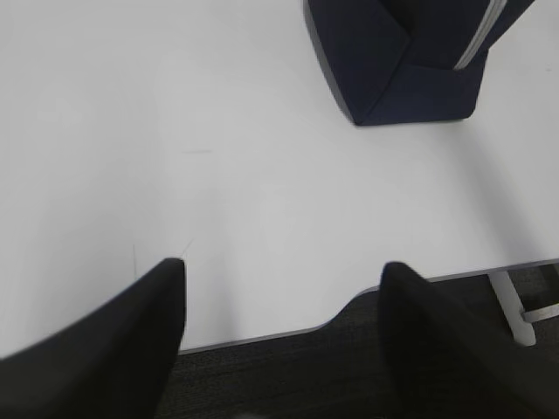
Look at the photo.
closer to viewer the spot at [134, 187] vs the spot at [245, 379]:
the spot at [134, 187]
distance camera to the spot at [232, 48]:
0.493m
the spot at [337, 301] vs the spot at [113, 366] depth delta:
0.283m
the spot at [528, 130] depth value:
0.474m
